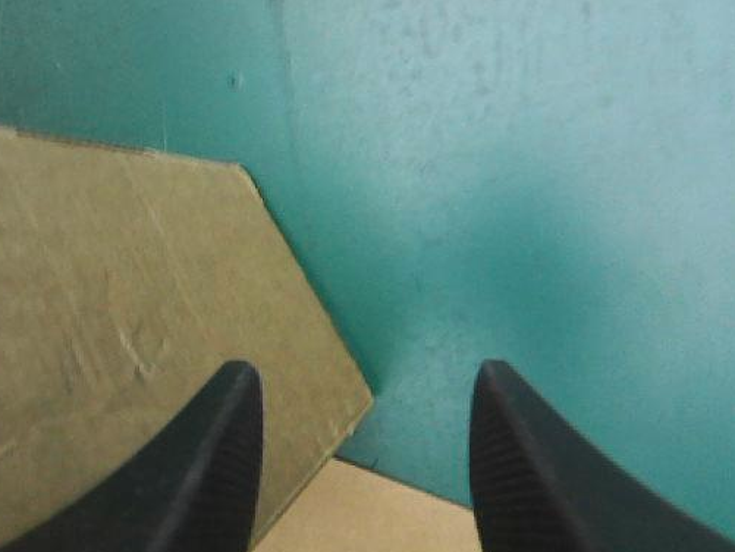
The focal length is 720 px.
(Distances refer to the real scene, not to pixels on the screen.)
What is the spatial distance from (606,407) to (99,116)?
0.216 metres

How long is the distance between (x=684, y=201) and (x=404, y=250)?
0.094 m

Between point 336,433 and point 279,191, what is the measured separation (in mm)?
91

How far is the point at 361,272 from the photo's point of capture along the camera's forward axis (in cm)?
26.4

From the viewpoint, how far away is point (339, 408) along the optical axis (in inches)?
9.50

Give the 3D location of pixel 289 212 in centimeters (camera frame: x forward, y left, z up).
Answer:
(26.8, 2.9, 2.4)

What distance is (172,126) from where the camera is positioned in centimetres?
27.4

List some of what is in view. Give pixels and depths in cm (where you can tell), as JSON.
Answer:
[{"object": "tabletop", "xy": [546, 124], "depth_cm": 24.4}, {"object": "box", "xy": [63, 345]}]

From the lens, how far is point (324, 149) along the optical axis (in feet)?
0.859

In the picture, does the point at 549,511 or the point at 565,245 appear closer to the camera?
the point at 549,511

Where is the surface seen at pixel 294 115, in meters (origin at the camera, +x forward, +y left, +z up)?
(0.263, 0.027, 0.059)

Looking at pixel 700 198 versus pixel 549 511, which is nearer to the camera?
pixel 549 511

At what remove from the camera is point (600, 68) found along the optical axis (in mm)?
239

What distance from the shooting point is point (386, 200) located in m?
0.259

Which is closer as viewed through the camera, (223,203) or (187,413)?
(187,413)

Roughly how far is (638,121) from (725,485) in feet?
0.398

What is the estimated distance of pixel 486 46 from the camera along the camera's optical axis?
24.6 centimetres

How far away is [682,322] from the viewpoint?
24.2cm
